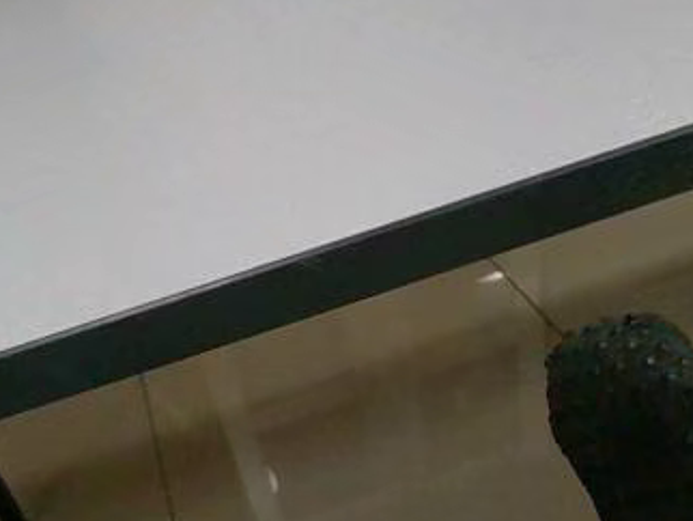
Q1. Can you tell how far the surface at (575, 354) is from the camera?
A: 104mm
B: 58mm
A1. A

Q2. Which is more close to camera, the surface at (201, 313) or the surface at (659, 483)?
A: the surface at (659, 483)
B: the surface at (201, 313)
A2. A

Q3. Which sits further from the lens, the surface at (347, 268) or the surface at (607, 455)?
A: the surface at (347, 268)
B: the surface at (607, 455)
A3. A

Q4. From this vantage point, how far off is the surface at (659, 136)?
A: 427mm
B: 48mm
C: 100mm
D: 207mm
A4. D

Q5. Would you say the surface at (201, 519) sits under 2000mm away from the camera?
A: No
B: Yes
A5. B

Q6. Find the real distance, not the image one, between the surface at (607, 455) and the surface at (575, 354).
A6. 12mm.

Q7. Estimate the distance that separates the surface at (201, 313) and the surface at (201, 519).
A: 495mm
B: 884mm
A7. B

